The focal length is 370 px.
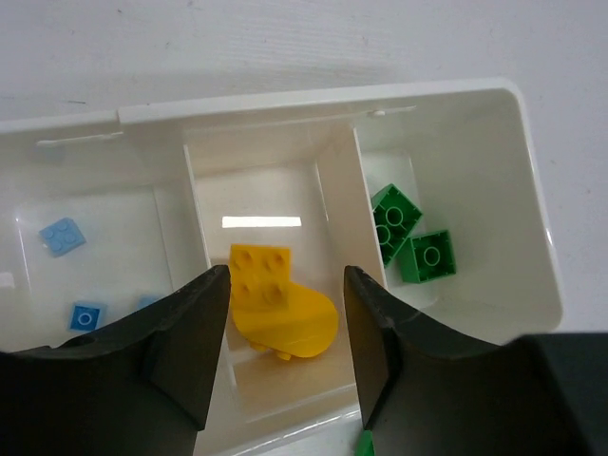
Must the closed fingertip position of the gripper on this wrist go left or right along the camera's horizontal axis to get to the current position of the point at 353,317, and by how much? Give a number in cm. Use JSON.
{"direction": "right", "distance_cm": 2.2}

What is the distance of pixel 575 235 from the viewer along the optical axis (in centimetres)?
32.7

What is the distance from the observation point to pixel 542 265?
0.20m

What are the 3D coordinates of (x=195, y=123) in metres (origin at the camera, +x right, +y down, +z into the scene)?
(-0.046, -0.046, 0.155)

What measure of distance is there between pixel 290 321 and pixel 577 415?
185 millimetres

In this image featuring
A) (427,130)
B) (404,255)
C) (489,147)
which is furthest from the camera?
(404,255)

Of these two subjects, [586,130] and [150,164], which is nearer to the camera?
[150,164]

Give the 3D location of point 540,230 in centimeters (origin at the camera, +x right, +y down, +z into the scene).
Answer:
(12.5, -0.2, 19.7)

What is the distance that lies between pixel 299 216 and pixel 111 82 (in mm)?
144

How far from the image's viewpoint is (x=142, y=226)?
0.22 m

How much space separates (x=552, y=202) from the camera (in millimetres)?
322

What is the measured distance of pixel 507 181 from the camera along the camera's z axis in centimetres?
20.9

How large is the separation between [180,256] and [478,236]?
188mm

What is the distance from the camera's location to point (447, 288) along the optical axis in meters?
0.27

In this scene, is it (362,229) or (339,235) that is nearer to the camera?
(362,229)

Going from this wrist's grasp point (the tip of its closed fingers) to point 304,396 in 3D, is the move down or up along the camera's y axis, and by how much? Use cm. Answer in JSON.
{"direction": "down", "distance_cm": 6.1}

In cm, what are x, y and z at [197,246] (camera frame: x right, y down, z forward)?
(-6.8, 0.8, 23.0)

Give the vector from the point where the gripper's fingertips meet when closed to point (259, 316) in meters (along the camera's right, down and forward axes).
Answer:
(-0.020, 0.030, 0.055)

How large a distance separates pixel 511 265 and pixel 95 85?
0.27 metres

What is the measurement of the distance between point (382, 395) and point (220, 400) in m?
0.12

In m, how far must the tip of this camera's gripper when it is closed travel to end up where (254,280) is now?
0.06

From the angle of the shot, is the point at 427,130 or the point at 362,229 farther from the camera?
the point at 427,130

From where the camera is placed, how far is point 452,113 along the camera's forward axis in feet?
0.70

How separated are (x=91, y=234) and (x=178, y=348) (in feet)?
0.52

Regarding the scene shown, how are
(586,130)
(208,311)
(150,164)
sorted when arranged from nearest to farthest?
(208,311) < (150,164) < (586,130)

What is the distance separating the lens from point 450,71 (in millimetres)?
300

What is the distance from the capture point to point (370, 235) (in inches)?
7.82
